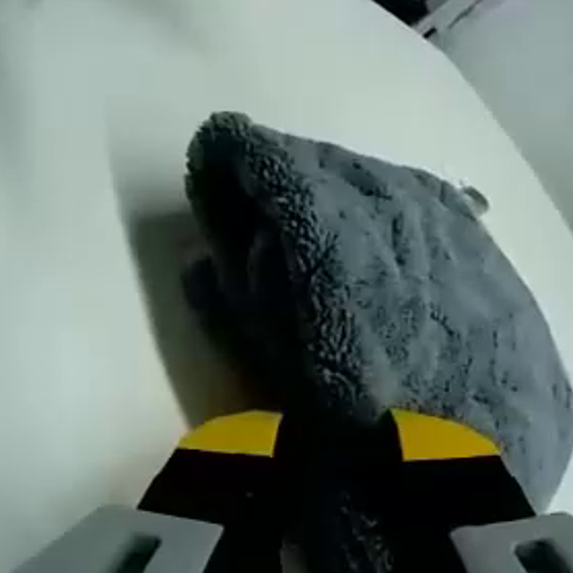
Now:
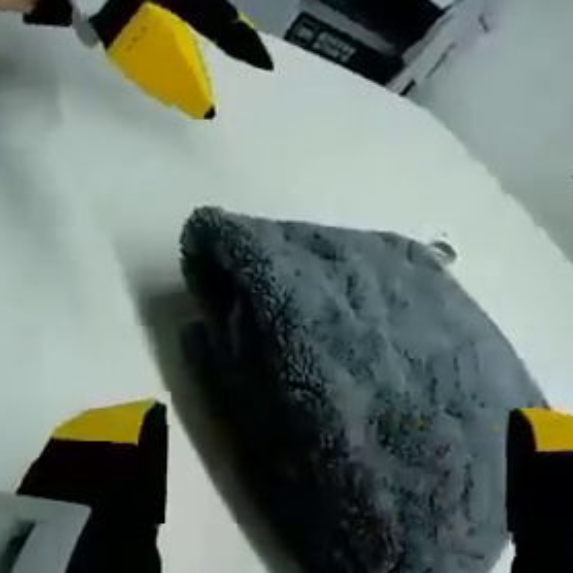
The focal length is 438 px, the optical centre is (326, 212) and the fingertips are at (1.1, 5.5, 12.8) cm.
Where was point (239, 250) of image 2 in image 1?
[271, 172]
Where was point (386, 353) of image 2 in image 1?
[424, 325]
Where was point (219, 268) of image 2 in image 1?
[240, 193]
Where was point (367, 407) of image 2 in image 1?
[399, 393]
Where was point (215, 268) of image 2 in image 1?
[233, 192]
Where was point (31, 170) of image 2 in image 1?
[8, 53]
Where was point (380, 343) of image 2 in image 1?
[420, 312]
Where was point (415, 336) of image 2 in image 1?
[455, 301]
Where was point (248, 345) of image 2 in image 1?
[266, 291]
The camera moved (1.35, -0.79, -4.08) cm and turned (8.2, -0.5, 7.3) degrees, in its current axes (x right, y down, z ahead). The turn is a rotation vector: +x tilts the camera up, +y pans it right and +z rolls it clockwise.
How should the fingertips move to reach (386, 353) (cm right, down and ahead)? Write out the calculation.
Match in image 1: (424, 325)
Lens distortion: small
With the camera's turn undone = (424, 325) rotated by (-8.2, 0.5, -7.3) degrees = (451, 380)
Shift in x = 451 − 386 = 65 px
Pixels from centre = 451 − 326 = 125 px
Depth = (focal length × move right − pixels from centre × move ahead) / shift = (438 × 1.35 − 125 × (-4.08)) / 65 = (591.3 − (-510)) / 65 = 1101.3 / 65 = 16.9 cm
Right of the camera ≈ 2.4 cm
Down from the camera ≈ 5.7 cm
From the fingertips = (right, down, depth) − fingertips = (2.4, 5.7, 16.9) − (1.1, 5.5, 12.8) = (1.3, 0.2, 4.1) cm
Is that point where the fingertips would close? no
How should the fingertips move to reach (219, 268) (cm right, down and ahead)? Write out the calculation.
Match in image 1: (240, 193)
Lens distortion: too large to triangulate
Depth by eye ≈ 16.3 cm
Right of the camera = (x − centre x) × depth / focal length = (219 − 326) × 16.3 / 438 = -4.0 cm
Down from the camera = (y − centre y) × depth / focal length = (268 − 212) × 16.3 / 438 = 2.1 cm
From the fingertips = (right, down, depth) − fingertips = (-4.0, 2.1, 16.3) − (1.1, 5.5, 12.8) = (-5.1, -3.4, 3.5) cm
Is that point where the fingertips would close? no
